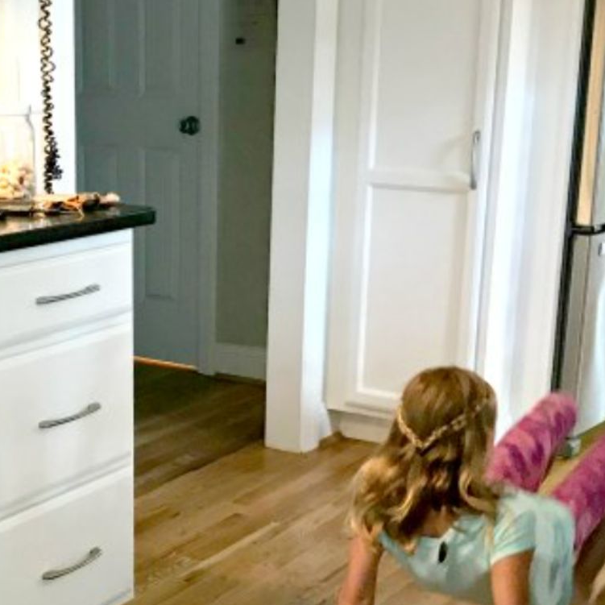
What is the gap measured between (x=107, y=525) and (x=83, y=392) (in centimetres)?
31

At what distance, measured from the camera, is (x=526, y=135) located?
3712 mm

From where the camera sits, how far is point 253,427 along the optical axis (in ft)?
13.6

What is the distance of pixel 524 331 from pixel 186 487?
116cm

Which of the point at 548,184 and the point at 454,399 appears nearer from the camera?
the point at 454,399

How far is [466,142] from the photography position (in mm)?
3618

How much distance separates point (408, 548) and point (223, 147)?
272 cm

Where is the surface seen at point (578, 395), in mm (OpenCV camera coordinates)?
(878, 298, 3936)

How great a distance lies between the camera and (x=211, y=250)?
473cm

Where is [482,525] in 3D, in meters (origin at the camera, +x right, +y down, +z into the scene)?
(0.32, 0.39, 2.16)

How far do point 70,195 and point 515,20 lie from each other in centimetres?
159

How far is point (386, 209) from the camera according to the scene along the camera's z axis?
3776 millimetres

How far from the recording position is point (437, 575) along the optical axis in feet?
7.29

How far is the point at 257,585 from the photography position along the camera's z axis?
2.92m

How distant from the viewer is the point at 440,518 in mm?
2159

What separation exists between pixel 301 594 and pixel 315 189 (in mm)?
1345

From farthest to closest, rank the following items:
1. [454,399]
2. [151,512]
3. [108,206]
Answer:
[151,512]
[108,206]
[454,399]

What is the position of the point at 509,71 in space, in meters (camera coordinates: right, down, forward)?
(0.59, -0.66, 3.55)

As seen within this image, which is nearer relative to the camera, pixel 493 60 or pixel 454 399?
pixel 454 399

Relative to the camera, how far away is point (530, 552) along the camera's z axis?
216cm

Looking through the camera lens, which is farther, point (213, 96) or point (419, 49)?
point (213, 96)

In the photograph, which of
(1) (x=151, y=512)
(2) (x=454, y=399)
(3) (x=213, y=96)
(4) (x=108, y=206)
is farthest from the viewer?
(3) (x=213, y=96)

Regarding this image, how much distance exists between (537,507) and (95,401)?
874mm
